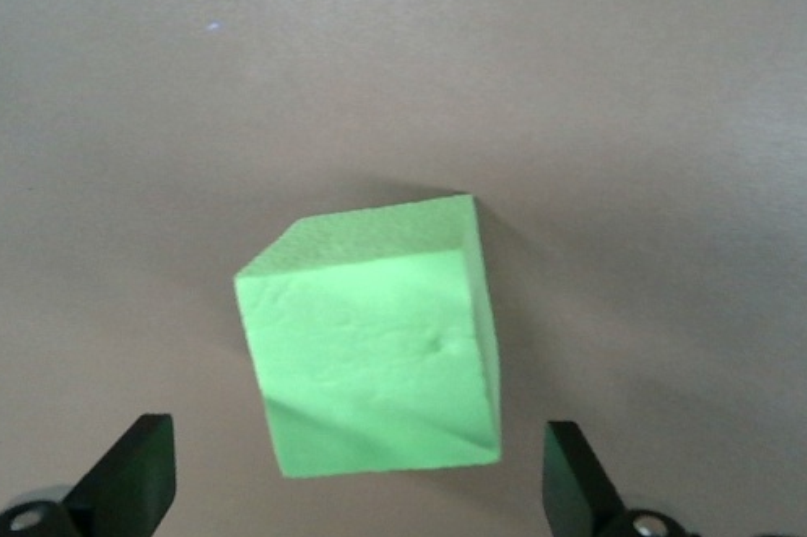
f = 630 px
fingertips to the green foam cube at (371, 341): 3.0 centimetres
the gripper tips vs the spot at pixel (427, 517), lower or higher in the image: higher
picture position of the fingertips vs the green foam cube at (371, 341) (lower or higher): lower
